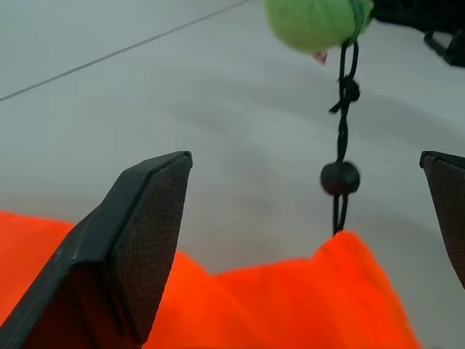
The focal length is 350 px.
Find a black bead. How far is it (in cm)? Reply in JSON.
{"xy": [339, 176], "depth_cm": 14.2}
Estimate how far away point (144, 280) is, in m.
0.069
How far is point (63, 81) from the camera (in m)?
0.244
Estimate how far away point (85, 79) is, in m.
0.252
